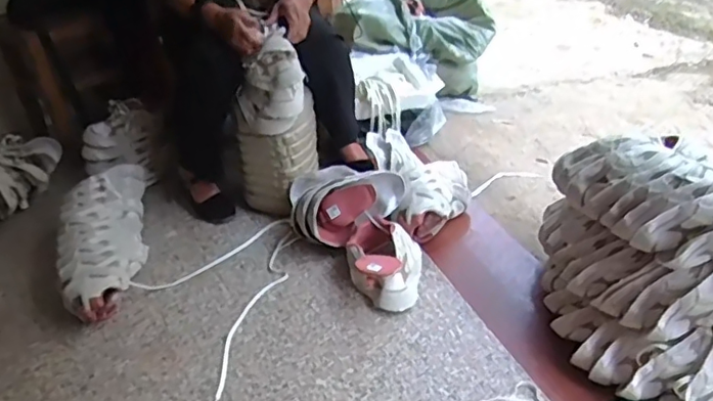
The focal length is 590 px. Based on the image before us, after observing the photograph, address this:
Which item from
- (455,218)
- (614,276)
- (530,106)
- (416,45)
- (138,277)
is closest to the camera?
(614,276)

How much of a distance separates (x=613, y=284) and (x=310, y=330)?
587mm

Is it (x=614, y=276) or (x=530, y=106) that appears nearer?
(x=614, y=276)

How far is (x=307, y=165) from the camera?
1.54 metres

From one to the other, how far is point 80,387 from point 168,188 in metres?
0.70

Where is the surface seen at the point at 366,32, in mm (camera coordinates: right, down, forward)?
(36, -584, 2068)

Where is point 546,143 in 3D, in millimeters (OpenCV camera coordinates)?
(634, -189, 1971)

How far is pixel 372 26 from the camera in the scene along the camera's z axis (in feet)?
6.80

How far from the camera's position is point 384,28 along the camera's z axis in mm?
2096

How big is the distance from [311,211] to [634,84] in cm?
186.8

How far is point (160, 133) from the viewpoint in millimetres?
1801

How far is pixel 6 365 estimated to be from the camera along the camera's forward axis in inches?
46.54

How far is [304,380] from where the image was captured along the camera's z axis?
43.90 inches

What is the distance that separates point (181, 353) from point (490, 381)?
1.995ft

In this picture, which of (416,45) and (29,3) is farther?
(416,45)

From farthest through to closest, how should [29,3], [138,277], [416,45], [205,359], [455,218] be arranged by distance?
[416,45], [29,3], [455,218], [138,277], [205,359]

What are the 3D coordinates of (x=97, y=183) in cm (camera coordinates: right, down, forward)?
(-64.1, -4.2, 147.4)

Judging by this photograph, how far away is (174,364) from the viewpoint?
1.16m

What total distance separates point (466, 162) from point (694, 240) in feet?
3.15

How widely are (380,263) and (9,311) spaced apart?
2.749ft

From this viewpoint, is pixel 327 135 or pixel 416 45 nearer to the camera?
pixel 327 135

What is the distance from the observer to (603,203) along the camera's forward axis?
1.07 metres

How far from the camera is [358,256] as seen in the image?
129.1cm
